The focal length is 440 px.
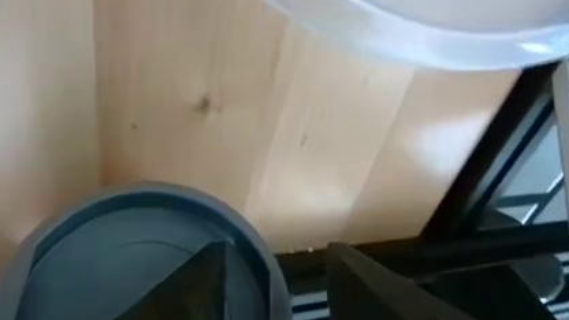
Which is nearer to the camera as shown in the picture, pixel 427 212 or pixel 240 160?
pixel 240 160

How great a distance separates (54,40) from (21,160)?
44 mm

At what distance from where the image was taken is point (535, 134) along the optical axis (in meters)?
0.187

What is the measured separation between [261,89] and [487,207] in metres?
0.117

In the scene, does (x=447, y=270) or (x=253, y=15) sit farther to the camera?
(x=447, y=270)

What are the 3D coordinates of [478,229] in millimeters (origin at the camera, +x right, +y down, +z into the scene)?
(87, 32, 211)

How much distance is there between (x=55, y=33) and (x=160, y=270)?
0.243 ft

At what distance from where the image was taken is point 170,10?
13.2cm

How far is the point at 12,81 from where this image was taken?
124 mm

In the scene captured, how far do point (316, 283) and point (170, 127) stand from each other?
0.311 feet

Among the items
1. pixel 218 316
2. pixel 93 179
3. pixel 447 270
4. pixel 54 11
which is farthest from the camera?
pixel 447 270

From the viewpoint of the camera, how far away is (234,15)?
0.140 meters

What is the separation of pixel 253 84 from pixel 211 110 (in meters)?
0.018

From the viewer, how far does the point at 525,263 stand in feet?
0.669

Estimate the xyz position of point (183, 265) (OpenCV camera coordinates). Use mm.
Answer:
(-21, 22, 88)

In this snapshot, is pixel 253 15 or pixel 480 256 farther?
pixel 480 256

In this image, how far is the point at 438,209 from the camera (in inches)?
8.94

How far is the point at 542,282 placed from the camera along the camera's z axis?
0.198 meters

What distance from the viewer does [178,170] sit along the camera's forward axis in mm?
166

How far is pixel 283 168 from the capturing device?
7.32 inches

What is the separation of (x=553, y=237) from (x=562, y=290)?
2.4cm

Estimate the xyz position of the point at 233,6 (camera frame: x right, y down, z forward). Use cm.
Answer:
(-1.6, -4.7, 13.8)

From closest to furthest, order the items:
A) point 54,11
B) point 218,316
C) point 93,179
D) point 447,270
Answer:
point 218,316, point 54,11, point 93,179, point 447,270
